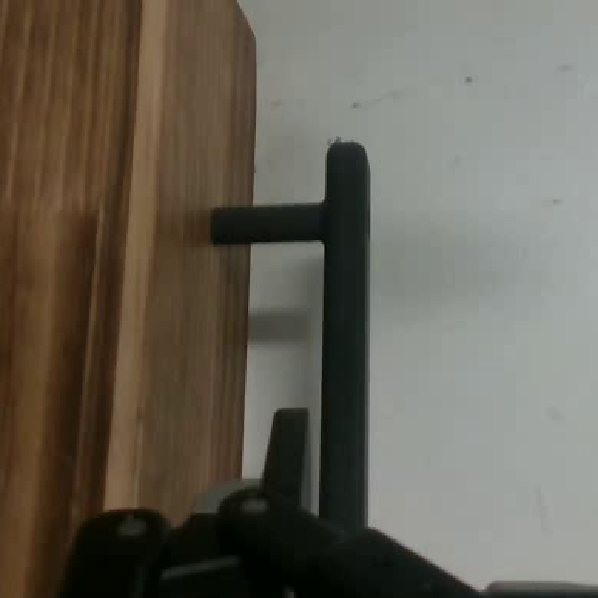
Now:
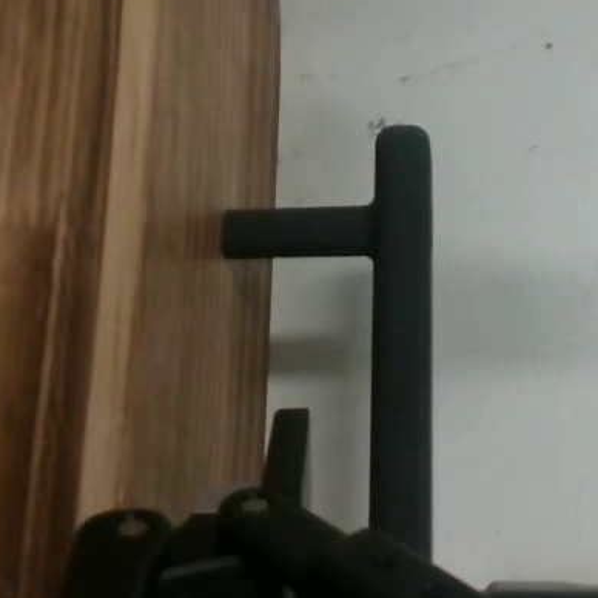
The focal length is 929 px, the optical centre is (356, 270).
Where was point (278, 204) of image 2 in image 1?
[254, 203]
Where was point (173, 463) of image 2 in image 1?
[176, 390]
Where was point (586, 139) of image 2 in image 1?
[497, 153]
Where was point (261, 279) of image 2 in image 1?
[240, 264]
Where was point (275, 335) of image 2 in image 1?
[251, 309]
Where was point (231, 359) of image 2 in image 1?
[218, 322]
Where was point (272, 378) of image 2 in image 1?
[249, 343]
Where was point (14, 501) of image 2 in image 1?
[72, 402]
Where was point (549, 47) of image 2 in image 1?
[469, 80]
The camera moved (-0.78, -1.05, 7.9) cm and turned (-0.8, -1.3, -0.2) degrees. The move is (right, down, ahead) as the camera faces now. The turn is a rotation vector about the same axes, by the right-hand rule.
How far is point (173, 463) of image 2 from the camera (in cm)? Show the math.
Match in image 1: (176, 390)
Lens distortion: small
With the camera's turn undone = (176, 390) rotated by (0.8, 1.3, 0.2) degrees = (198, 376)
Shift in y = 376 - 463 = -87 px
Pixels from centre = 376 - 270 = 106 px
Depth = (focal length * move down - pixels from centre * move ahead) / shift = (929 * (-1.05) - 106 * 7.9) / (-87) = (-975.45 - 837.4) / (-87) = -1812.85 / (-87) = 20.8 cm
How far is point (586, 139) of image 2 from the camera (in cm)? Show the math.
Match in image 1: (497, 153)
Lens distortion: small
With the camera's turn undone = (497, 153) rotated by (0.8, 1.3, 0.2) degrees = (519, 140)
Shift in x = 519 - 586 = -67 px
Pixels from centre = 519 - 356 = 163 px
Depth = (focal length * move right - pixels from centre * move ahead) / shift = (929 * (-0.78) - 163 * 7.9) / (-67) = (-724.62 - 1287.7) / (-67) = -2012.32 / (-67) = 30.0 cm
